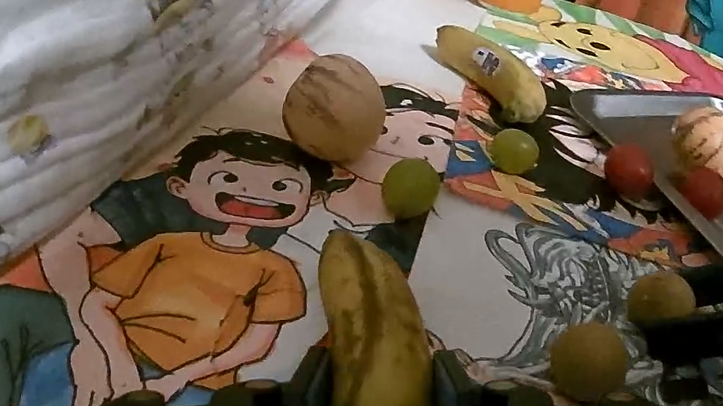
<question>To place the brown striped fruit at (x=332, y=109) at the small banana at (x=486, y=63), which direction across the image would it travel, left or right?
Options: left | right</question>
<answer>right</answer>
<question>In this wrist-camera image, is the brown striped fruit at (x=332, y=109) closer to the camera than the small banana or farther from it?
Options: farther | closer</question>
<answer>closer</answer>
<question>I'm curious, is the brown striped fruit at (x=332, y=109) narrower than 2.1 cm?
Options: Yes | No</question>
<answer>No</answer>
